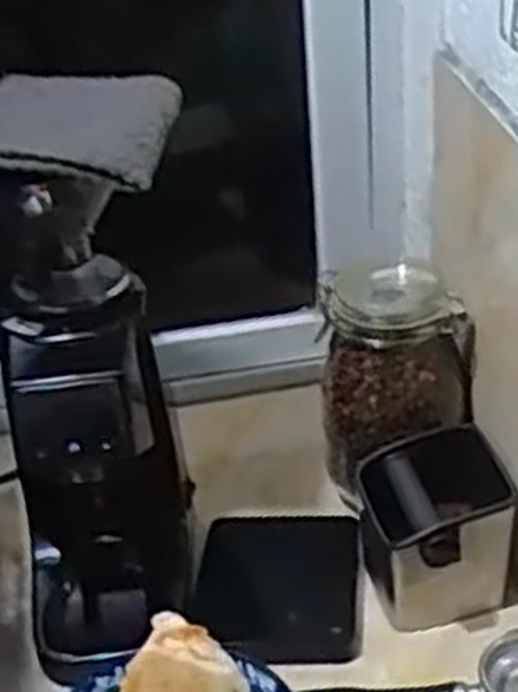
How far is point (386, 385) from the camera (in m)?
0.923
